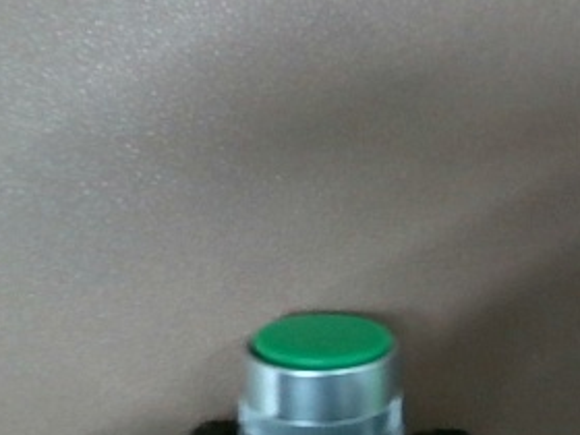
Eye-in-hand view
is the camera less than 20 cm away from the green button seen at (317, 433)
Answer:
yes
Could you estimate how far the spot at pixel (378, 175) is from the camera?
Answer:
It's roughly 15.1 cm from the lens.
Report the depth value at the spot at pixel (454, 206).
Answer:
15.1 cm.
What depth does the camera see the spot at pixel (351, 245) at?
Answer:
15.4 cm from the camera.
